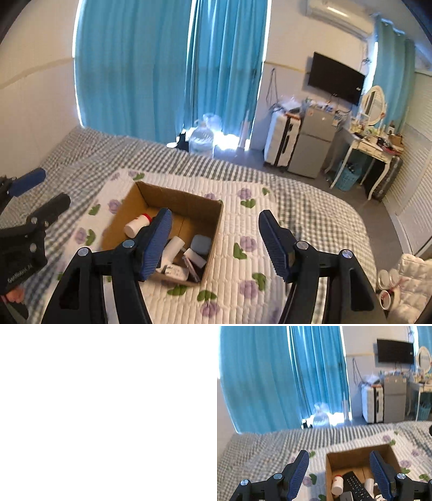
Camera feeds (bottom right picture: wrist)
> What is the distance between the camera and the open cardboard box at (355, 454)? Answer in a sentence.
The open cardboard box at (355, 454) is at a depth of 0.38 m.
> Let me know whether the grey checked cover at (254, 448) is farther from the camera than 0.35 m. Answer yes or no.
Yes.
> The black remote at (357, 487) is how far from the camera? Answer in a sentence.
The camera depth at the black remote at (357, 487) is 0.31 m.
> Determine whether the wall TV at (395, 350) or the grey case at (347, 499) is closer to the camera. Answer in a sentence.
The wall TV at (395, 350) and the grey case at (347, 499) differ in depth, and the closer of them is the grey case.
